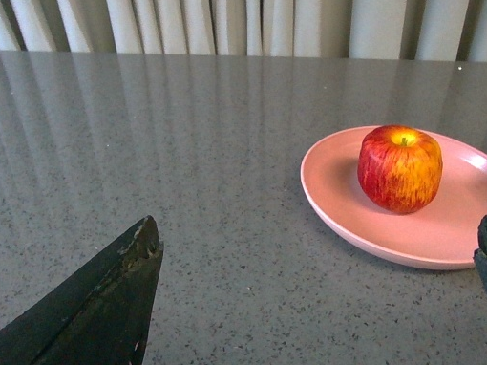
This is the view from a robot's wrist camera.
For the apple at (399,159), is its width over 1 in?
yes

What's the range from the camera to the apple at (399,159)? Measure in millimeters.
approx. 297 mm

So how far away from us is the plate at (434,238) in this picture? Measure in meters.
approx. 0.306 m

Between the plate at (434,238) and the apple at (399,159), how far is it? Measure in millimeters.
approx. 72 mm

